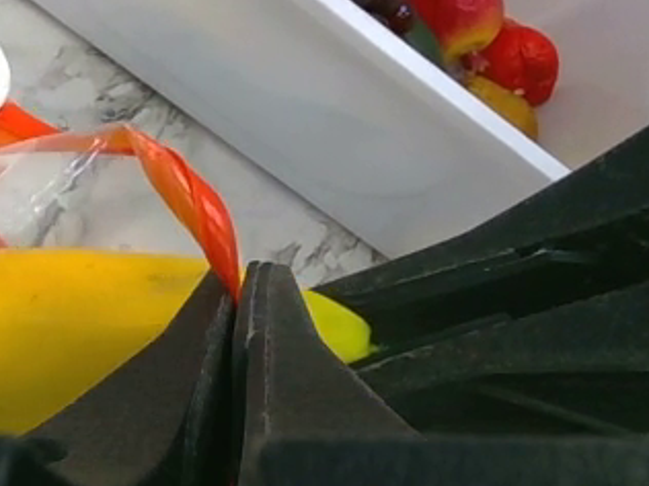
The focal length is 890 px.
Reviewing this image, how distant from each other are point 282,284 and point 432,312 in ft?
0.152

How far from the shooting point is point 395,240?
0.491 meters

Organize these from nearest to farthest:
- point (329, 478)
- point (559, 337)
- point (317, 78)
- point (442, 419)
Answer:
point (329, 478)
point (559, 337)
point (442, 419)
point (317, 78)

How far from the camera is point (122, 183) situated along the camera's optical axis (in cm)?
44.7

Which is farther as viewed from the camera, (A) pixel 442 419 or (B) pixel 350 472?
(A) pixel 442 419

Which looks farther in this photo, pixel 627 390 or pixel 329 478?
pixel 627 390

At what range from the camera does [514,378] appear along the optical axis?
16.0 centimetres

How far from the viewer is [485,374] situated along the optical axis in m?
0.158

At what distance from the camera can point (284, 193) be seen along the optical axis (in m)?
0.499

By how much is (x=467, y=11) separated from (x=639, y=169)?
0.433 metres

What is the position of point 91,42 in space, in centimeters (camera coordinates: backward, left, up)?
(-46.0, 12.4, 10.7)

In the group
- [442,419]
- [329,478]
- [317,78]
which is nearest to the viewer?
[329,478]

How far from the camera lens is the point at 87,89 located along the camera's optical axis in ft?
1.502

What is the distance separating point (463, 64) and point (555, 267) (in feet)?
1.474

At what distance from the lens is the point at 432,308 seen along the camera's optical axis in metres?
0.169

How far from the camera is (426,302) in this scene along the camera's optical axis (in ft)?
0.551

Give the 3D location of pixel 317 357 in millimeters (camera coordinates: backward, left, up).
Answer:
(-102, 1, -13)

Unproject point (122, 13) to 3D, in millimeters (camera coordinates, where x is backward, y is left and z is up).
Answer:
(-430, 100, 114)

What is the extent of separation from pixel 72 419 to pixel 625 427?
0.114m

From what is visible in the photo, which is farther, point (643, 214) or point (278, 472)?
point (643, 214)

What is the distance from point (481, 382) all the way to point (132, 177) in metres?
0.322

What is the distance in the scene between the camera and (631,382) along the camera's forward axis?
165 mm
